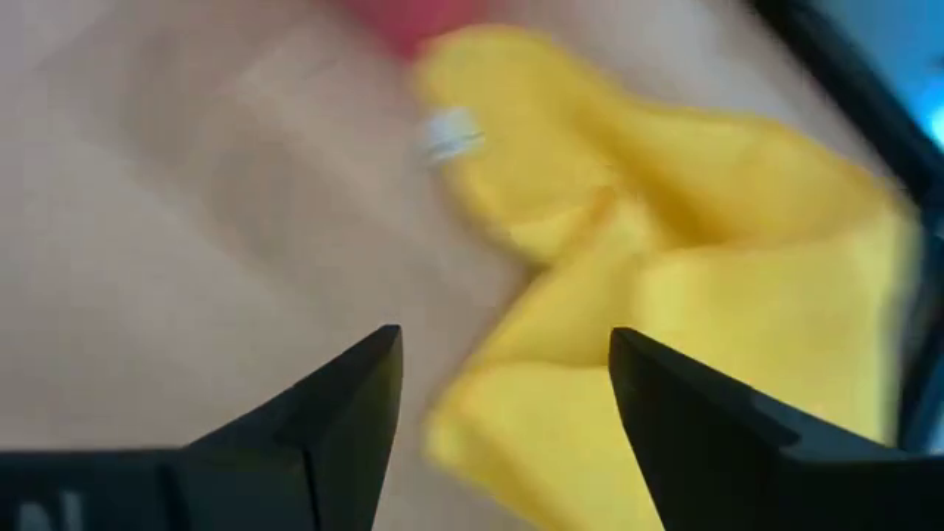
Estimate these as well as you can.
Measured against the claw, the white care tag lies left.
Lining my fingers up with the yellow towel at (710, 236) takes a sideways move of 9.1 centimetres right.
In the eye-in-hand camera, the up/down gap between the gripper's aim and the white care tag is 3.7 centimetres up.
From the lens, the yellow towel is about 20.5 centimetres away.
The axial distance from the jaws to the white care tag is 12.1 centimetres.
